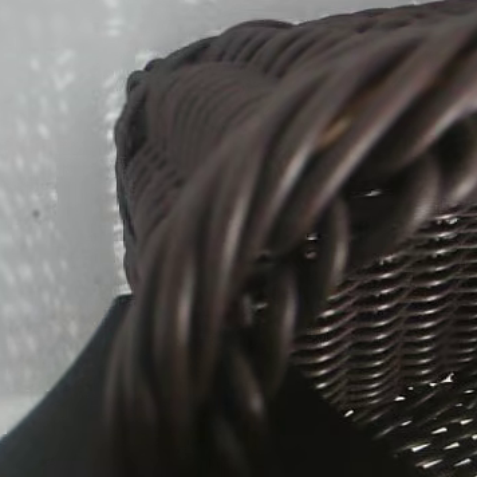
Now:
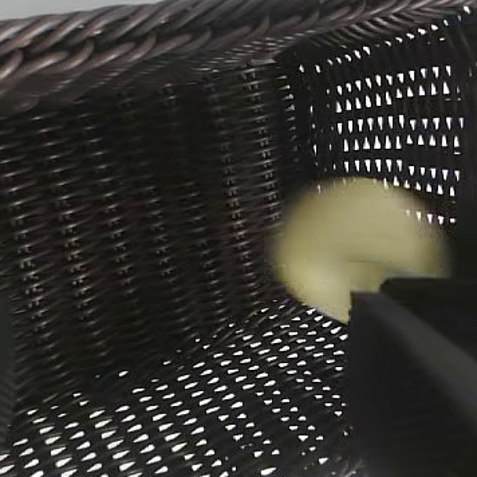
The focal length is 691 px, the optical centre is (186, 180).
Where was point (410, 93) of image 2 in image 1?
out of view
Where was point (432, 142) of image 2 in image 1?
out of view
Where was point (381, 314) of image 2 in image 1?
on the gripper
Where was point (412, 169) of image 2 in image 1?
out of view
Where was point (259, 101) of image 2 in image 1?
out of view
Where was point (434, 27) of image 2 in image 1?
out of view
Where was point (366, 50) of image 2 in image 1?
out of view
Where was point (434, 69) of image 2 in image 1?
out of view
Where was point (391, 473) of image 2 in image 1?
on the gripper
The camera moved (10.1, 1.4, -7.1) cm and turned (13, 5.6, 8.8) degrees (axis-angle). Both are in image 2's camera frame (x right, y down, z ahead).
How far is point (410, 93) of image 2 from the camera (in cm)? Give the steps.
Same point in image 1: out of view, so can't triangulate
Depth ~ 28.5 cm
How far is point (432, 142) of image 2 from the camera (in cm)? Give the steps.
Same point in image 1: out of view, so can't triangulate
Depth ~ 28.3 cm
